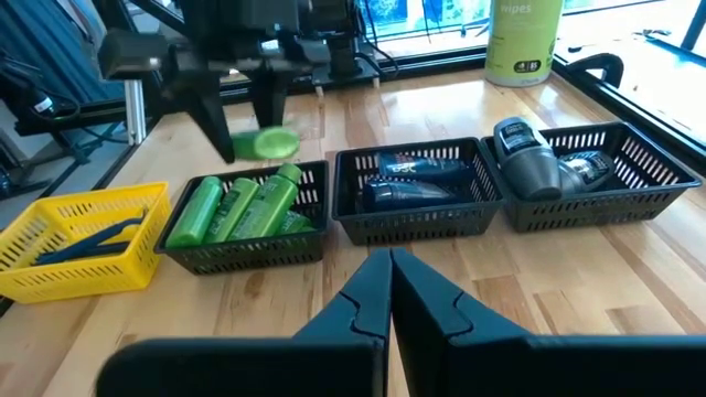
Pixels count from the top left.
Turn the photo upside down with a half-turn. Is the green bottle at [263, 216] then to the left or right of the pale-green wipes canister at [523, 18]? -> Right.
If the green bottle at [263, 216] tows the pale-green wipes canister at [523, 18] behind it, which way is the pair heading in the image, left or right? -> Left.
